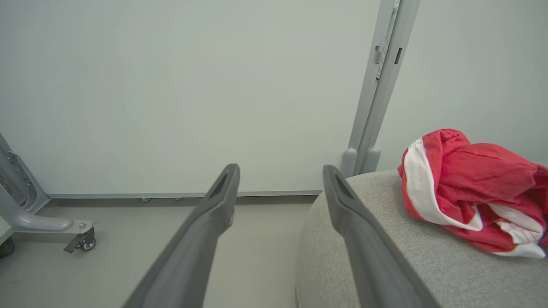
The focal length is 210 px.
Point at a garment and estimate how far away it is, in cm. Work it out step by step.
Position in the image: (474, 188)
Opposite edges: (462, 237), (496, 145)
Apparent size = √((496 − 462)² + (237 − 145)²) = 98 px
True size ≈ 9.9 cm
Depth = focal length × true size / apparent size = 210 × 9.9 / 98 = 21.2 cm
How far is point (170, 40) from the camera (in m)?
0.444
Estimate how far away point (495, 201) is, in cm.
19.1
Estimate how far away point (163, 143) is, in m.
0.572
